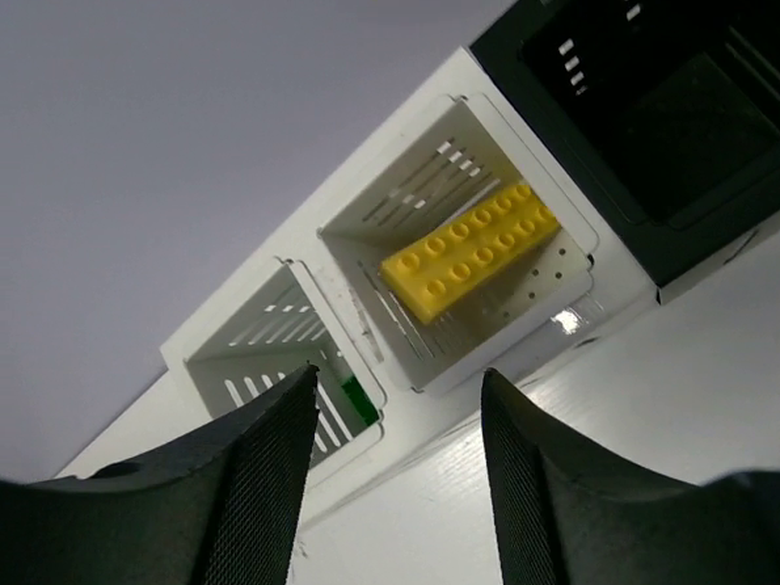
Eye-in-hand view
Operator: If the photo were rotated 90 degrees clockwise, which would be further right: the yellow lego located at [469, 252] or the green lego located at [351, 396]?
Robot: the yellow lego
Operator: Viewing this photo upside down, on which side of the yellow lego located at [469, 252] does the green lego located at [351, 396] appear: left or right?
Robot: right
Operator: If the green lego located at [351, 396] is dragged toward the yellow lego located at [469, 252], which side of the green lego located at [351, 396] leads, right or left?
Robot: right
